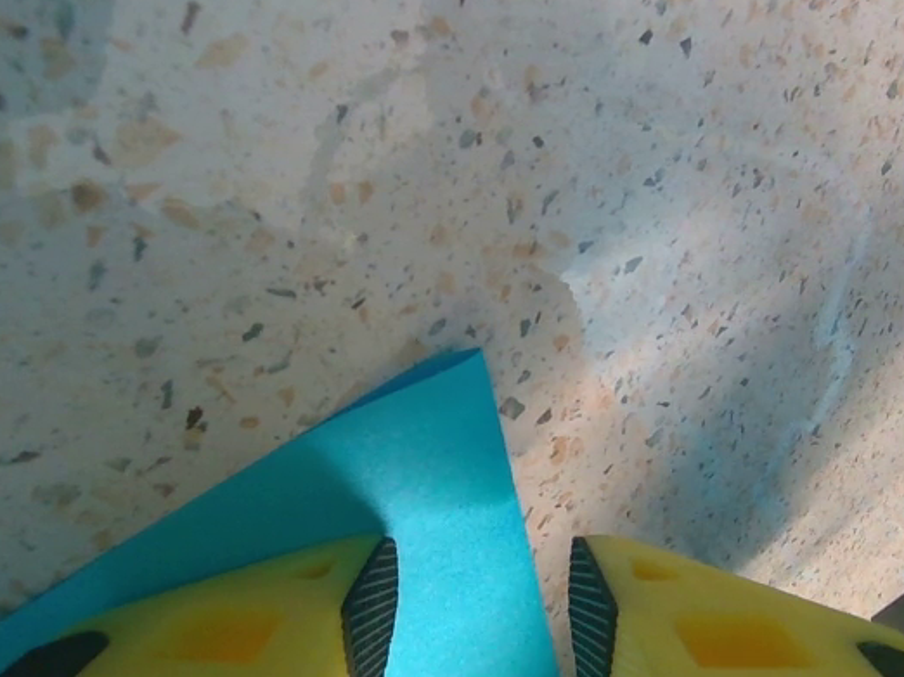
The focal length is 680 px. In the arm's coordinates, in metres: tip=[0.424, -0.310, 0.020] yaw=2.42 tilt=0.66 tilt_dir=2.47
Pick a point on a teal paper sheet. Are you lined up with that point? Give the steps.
Teal paper sheet: pixel (409, 464)
Where the gripper would land, going straight down: (448, 534)
Offset right in the image ≈ -0.005 m
Offset up in the image ≈ 0.015 m
Image right, in the arm's axes = (cos(yaw), sin(yaw)) = (cos(2.42), sin(2.42)) = (-0.751, 0.661)
Image up, in the arm's axes = (-sin(yaw), cos(yaw)) = (-0.661, -0.751)
Move = offset right × image right + offset up × image up = -0.005 × (-0.751, 0.661) + 0.015 × (-0.661, -0.751) = (-0.006, -0.015) m
Goal = tip + move = (0.424, -0.310) + (-0.006, -0.015) = (0.418, -0.325) m
Distance to move = √((-0.006)² + (-0.015)²) = 0.016 m
Lined up (within 0.02 m)? 0.016 < 0.02, so yes
